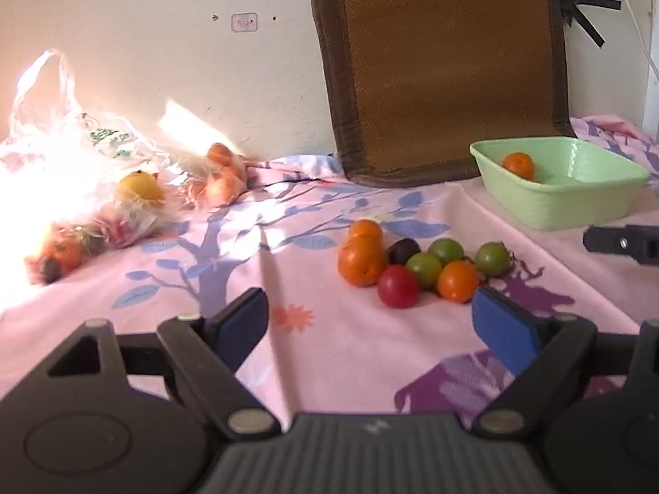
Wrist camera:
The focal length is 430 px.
Prompt: how wide the red tomato at (399, 286) is?
Response: approx. 3.0 cm

Prompt: What depth does the camera see the brown woven cushion at?
Response: approx. 57.3 cm

Prompt: Which is closer to where the photo was taken from, the light green tray or the red tomato at (399, 286)?
Response: the red tomato

